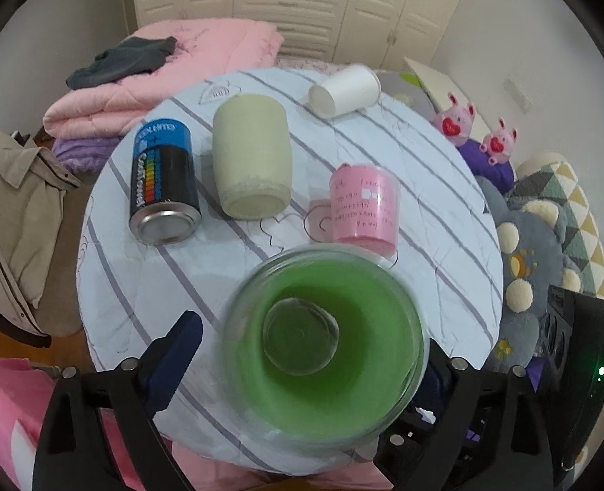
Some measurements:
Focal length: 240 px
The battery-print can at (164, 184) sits 160 millimeters from the camera.
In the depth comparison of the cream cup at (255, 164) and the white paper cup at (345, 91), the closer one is the cream cup.
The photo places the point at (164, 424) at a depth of 136 millimeters.
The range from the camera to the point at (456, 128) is 506 millimeters.
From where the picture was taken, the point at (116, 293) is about 169 millimeters away.
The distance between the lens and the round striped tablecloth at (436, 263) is 234 millimeters.
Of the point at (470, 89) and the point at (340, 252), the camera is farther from the point at (470, 89).
